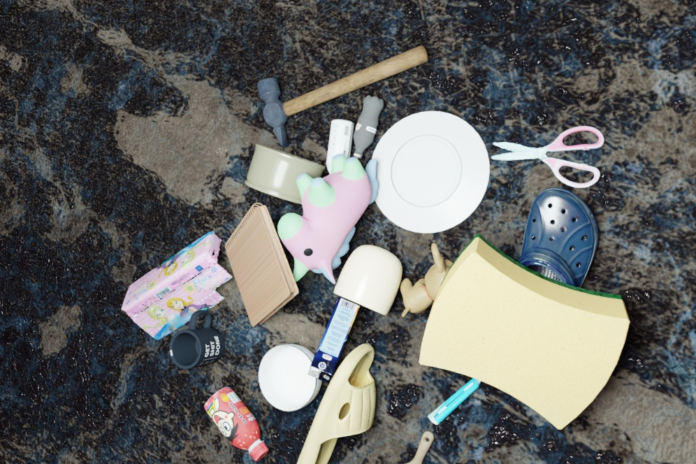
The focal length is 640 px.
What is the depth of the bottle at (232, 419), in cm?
116.0
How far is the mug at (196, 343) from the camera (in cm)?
120.0
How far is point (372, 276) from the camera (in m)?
1.02
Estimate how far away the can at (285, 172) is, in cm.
112.8
